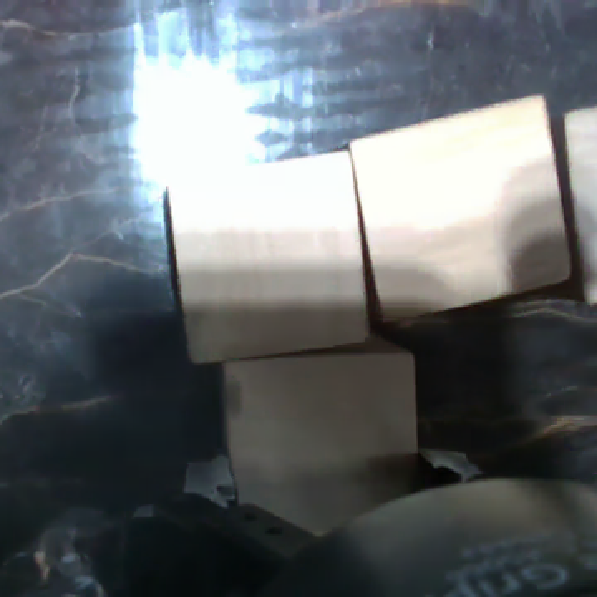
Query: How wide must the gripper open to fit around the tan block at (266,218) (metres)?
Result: I'd put it at 0.048 m.
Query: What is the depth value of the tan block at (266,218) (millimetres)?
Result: The depth is 193 mm.
